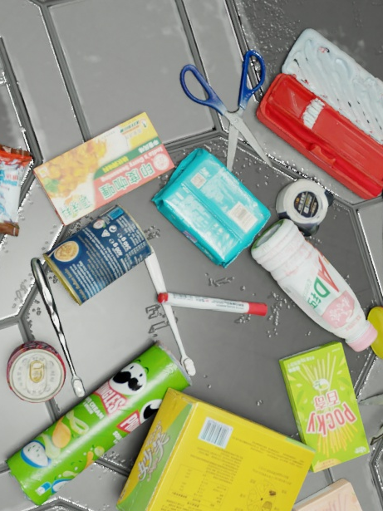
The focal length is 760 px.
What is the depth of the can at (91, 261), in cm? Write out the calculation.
Edges: (60, 281), (138, 226)
True span across the line of sight ~ 11.5 cm
Apparent span = sqrt((138 - 60)**2 + (281 - 226)**2) = 95 px
Distance = focal length * true span / apparent span = 760 * 11.5 / 95 = 92.0 cm
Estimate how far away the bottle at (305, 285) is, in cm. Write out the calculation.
Edges: (264, 231), (370, 346)
True span across the line of sight ~ 20.2 cm
Apparent span = sqrt((370 - 264)**2 + (346 - 231)**2) = 156 px
Distance = focal length * true span / apparent span = 760 * 20.2 / 156 = 98.4 cm
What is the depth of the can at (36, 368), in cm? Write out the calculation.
Edges: (36, 340), (36, 403)
True span across the line of sight ~ 7.3 cm
Apparent span = 403 - 340 = 63 px
Distance = focal length * true span / apparent span = 760 * 7.3 / 63 = 88.1 cm
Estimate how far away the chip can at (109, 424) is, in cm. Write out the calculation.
Edges: (19, 485), (176, 361)
True span across the line of sight ~ 24.1 cm
Apparent span = sqrt((176 - 19)**2 + (485 - 361)**2) = 200 px
Distance = focal length * true span / apparent span = 760 * 24.1 / 200 = 91.6 cm
